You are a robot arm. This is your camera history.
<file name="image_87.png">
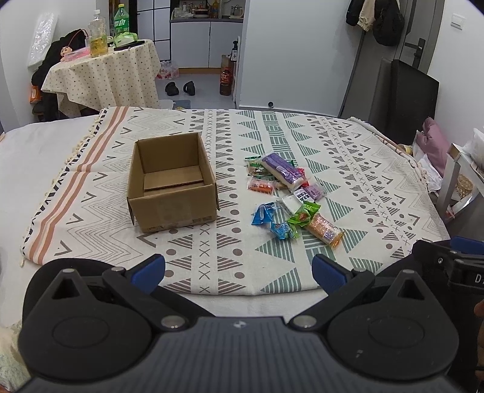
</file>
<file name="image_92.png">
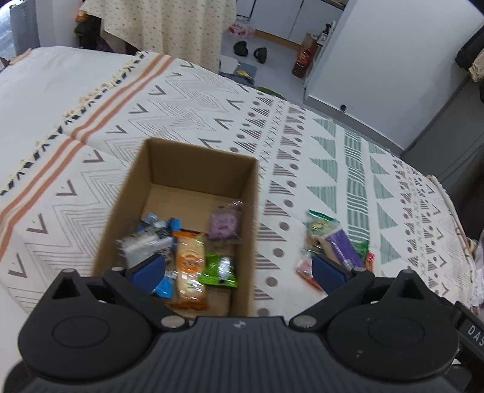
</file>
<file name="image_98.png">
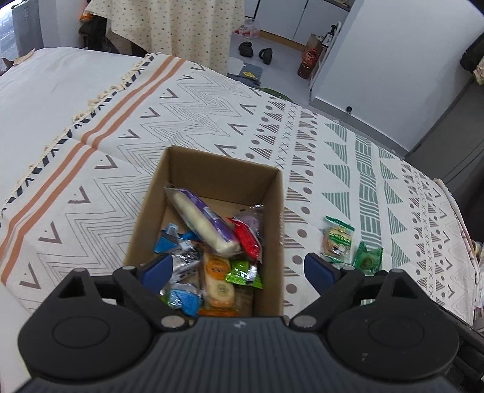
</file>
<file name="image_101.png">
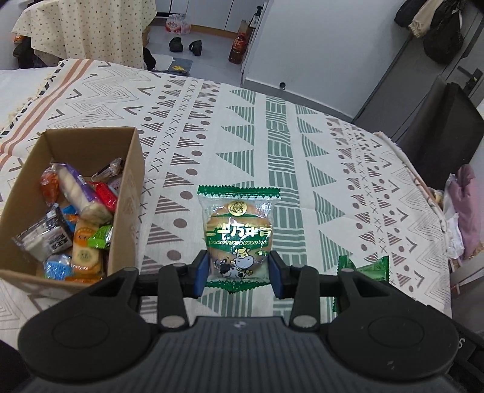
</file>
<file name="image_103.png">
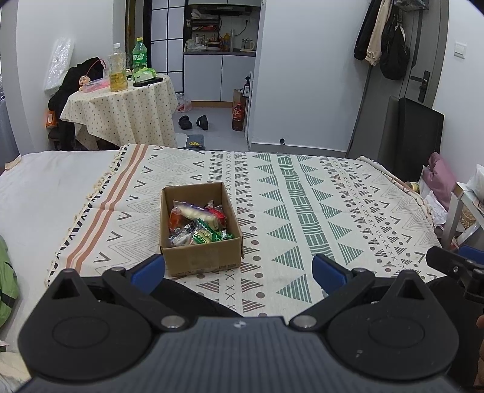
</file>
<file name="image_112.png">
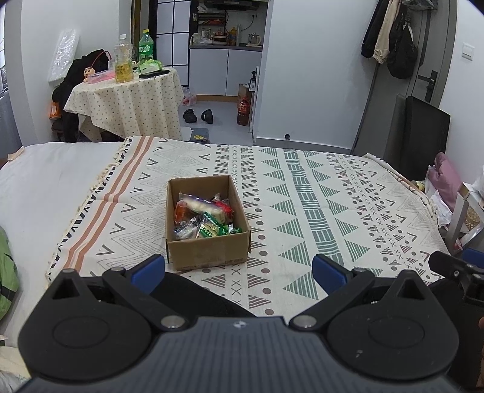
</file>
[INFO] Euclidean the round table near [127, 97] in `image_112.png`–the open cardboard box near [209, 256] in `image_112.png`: 80.7 cm
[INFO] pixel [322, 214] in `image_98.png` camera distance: 39.6 cm
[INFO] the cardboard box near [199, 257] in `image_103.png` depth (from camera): 42.0 cm
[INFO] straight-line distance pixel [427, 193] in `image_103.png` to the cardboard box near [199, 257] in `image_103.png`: 92.0 cm
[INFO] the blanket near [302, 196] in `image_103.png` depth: 71.6 cm
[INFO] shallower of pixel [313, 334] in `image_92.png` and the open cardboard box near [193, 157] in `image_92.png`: Pixel [313, 334] in `image_92.png`
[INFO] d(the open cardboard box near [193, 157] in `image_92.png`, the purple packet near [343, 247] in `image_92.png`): 26.0 cm
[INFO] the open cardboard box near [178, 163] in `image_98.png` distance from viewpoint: 29.9 cm
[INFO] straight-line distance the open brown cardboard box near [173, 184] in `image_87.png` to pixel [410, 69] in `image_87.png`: 110.1 cm
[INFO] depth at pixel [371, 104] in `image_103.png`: 151.5 cm
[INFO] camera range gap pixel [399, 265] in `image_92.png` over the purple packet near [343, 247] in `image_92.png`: 6.2 cm
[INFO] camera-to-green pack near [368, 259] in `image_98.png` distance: 34.1 cm
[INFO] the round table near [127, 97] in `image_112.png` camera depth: 81.8 cm
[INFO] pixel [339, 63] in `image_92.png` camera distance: 116.9 cm
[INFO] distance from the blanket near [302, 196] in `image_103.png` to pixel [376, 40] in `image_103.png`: 139.2 cm
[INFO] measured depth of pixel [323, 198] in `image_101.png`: 41.2 cm
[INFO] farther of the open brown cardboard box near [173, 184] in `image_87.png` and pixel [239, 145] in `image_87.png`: Pixel [239, 145] in `image_87.png`
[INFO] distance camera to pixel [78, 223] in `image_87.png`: 40.9 cm
